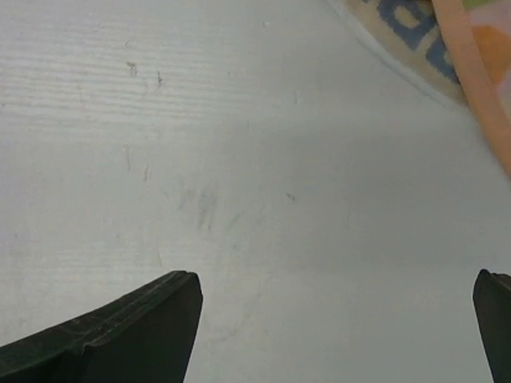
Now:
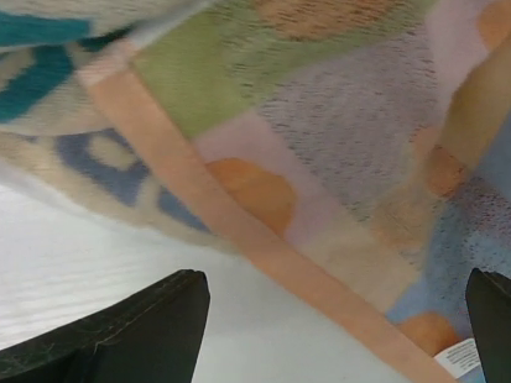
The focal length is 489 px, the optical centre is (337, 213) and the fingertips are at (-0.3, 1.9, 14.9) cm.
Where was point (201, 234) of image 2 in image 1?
[444, 78]
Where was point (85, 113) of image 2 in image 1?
out of view
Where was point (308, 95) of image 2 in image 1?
out of view
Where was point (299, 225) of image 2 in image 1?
[506, 83]
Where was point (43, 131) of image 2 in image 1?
out of view
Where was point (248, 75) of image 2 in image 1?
out of view
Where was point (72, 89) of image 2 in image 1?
out of view
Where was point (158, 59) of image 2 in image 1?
out of view
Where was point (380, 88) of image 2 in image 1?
out of view
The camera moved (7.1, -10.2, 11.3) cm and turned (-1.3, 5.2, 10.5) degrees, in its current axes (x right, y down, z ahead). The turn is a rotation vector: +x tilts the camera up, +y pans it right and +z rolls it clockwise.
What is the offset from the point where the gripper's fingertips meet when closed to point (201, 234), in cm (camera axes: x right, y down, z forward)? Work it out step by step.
Match in image 1: (444, 78)
Lens distortion: small
Without the rotation = (444, 78) rotated by (1.3, -5.2, -10.5) degrees = (372, 55)
Shift in y = 55 - 234 = -179 px
Pixels from centre = 55 - 213 = -158 px
Depth = (focal length · move down - pixels from centre · move ahead) / shift = (489 · (-10.2) - (-158) · 11.3) / (-179) = (-4987.8 - (-1785.4)) / (-179) = -3202.4 / (-179) = 17.9 cm
Right of the camera = (x - centre x) · depth / focal length = (201 - 337) · 17.9 / 489 = -5.0 cm
Down from the camera = (y - centre y) · depth / focal length = (234 - 213) · 17.9 / 489 = 0.8 cm
From the fingertips = (right, down, depth) - fingertips = (-5.0, 0.8, 17.9) - (-0.3, 1.9, 14.9) = (-4.7, -1.1, 3.0) cm
Would the fingertips close on that exact spot? no
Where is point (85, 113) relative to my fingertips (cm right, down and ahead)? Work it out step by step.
Match in image 1: out of view, so can't triangulate
Estimated depth ≈ 14.3 cm
Right of the camera = (x - centre x) · depth / focal length = (85 - 337) · 14.3 / 489 = -7.4 cm
Down from the camera = (y - centre y) · depth / focal length = (113 - 213) · 14.3 / 489 = -2.9 cm
From the fingertips = (right, down, depth) - fingertips = (-7.4, -2.9, 14.3) - (-0.3, 1.9, 14.9) = (-7.1, -4.8, -0.6) cm
Would the fingertips close on that exact spot? no
